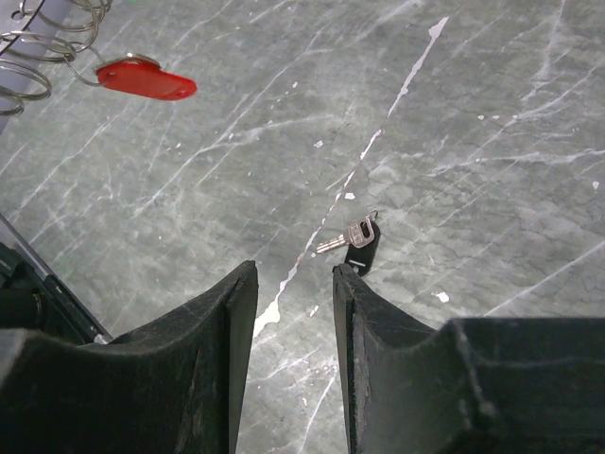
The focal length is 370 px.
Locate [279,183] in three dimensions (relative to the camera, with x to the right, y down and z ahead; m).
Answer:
(-0.028, -0.039, 0.351)

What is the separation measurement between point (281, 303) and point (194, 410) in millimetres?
264

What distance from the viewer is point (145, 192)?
0.41 metres

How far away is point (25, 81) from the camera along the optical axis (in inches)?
21.19

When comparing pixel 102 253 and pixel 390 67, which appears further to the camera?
pixel 102 253

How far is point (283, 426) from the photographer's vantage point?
31.0 centimetres

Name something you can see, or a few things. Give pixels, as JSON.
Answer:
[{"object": "red tag", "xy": [146, 78]}]

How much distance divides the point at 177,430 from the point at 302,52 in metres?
0.37

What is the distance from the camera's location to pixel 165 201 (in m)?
0.40

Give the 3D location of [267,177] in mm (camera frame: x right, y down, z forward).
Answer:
(-40, -45, 357)

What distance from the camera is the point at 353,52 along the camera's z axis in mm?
347

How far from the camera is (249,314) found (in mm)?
130

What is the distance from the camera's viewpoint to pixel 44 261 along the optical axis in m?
0.45

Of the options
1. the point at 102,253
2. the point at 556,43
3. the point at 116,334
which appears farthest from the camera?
the point at 102,253

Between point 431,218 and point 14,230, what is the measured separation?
0.52m

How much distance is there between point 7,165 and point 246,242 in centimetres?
41.4

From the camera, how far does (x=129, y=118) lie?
44.2 cm

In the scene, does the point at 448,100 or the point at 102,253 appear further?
the point at 102,253
